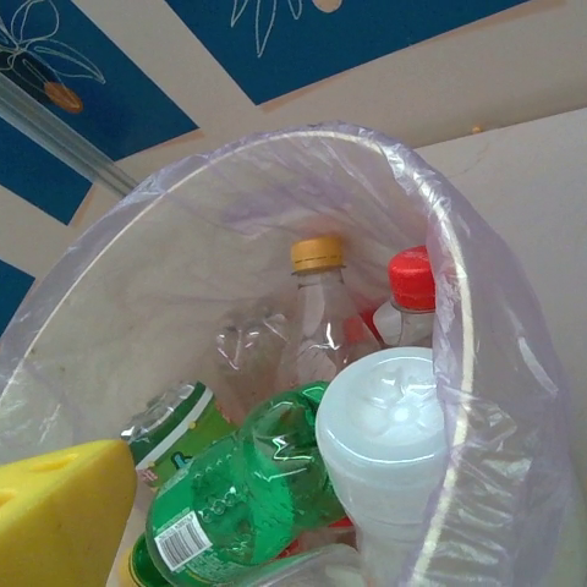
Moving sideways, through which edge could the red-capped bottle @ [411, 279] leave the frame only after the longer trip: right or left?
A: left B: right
A
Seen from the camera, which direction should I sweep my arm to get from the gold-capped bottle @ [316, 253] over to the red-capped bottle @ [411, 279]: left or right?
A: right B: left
A
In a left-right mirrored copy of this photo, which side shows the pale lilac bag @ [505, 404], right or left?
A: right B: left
B
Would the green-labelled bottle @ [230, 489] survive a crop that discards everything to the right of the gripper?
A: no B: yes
B
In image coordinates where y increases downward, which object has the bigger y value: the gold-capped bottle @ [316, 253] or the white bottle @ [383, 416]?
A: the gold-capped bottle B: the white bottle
B
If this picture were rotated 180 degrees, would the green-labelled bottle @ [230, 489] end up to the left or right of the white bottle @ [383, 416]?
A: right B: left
A
